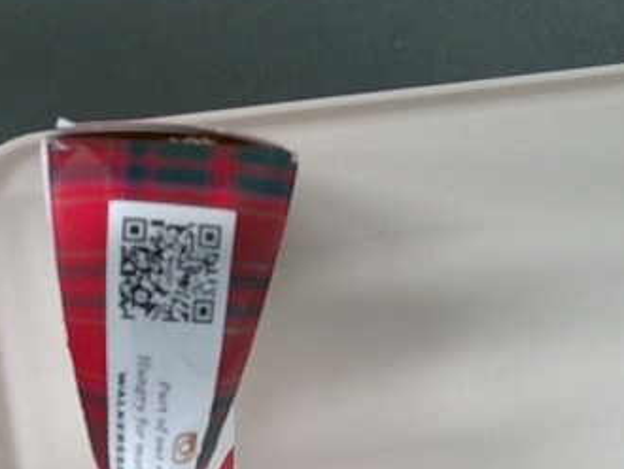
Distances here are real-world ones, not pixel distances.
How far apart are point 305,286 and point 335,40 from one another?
0.284 feet

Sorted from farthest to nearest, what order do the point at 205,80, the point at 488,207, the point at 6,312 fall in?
the point at 488,207 > the point at 205,80 > the point at 6,312

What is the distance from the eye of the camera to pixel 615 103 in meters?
0.294

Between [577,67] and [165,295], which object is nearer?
[165,295]

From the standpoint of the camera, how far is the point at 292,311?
25.8 centimetres

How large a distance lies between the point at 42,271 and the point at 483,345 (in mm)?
159

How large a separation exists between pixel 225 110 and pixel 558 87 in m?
0.123

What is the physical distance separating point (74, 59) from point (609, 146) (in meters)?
0.196

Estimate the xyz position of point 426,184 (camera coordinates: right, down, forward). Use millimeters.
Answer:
(40, -17, 273)

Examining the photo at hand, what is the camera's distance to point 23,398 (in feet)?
0.762

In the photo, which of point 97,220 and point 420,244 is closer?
point 97,220

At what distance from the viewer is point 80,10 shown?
0.801ft

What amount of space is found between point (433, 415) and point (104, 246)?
0.193 meters

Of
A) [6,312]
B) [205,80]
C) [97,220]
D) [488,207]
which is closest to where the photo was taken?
[97,220]

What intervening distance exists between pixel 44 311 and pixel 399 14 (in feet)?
0.532

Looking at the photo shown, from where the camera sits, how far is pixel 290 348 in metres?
0.257

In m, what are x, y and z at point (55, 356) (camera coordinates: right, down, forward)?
(-0.086, 0.041, 0.236)

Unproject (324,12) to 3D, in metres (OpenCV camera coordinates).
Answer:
(0.003, -0.077, 0.267)

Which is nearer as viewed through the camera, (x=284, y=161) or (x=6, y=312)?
(x=284, y=161)

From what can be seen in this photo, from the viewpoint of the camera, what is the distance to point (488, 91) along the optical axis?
0.279 m

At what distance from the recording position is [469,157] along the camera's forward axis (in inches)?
10.93

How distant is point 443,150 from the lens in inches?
10.83

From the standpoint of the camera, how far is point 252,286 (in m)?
0.112
